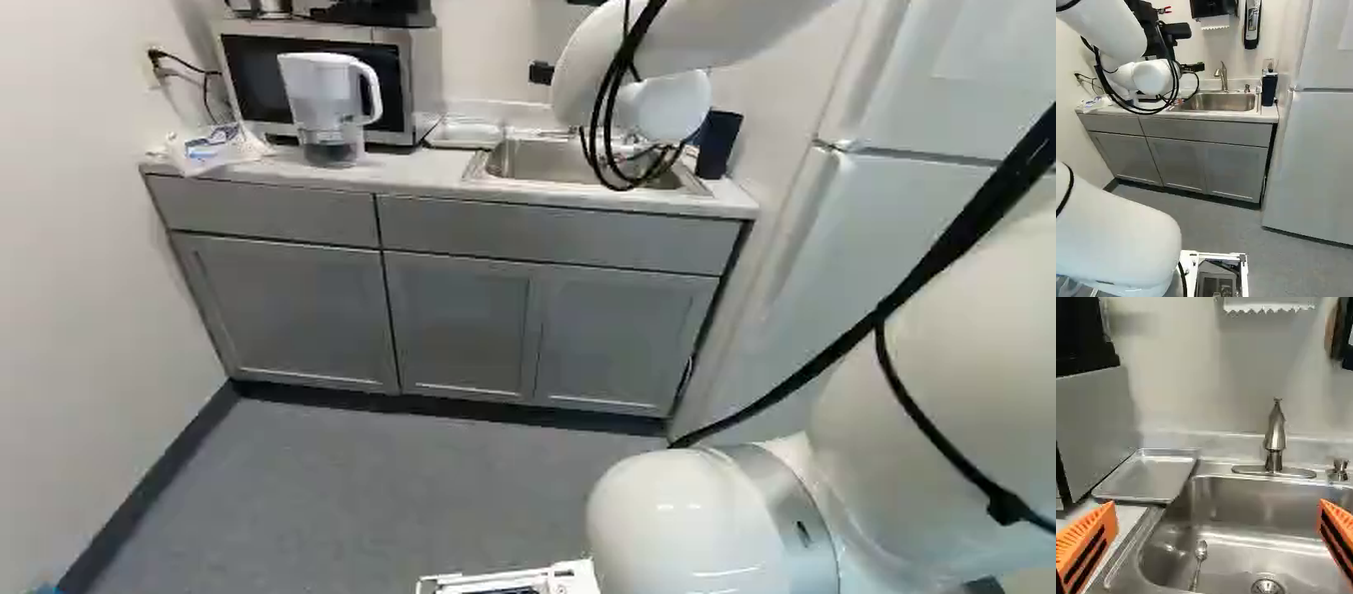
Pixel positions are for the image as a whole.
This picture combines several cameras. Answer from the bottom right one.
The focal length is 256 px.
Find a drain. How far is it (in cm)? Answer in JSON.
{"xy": [1268, 589], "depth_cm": 67.7}
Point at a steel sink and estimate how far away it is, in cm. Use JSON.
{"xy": [1237, 541], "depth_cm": 80.2}
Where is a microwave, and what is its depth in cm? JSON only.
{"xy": [1093, 428], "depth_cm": 66.9}
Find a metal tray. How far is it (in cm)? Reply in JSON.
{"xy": [1148, 476], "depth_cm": 77.3}
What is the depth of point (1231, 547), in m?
0.789
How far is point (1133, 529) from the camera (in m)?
0.574
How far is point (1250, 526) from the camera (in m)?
0.814
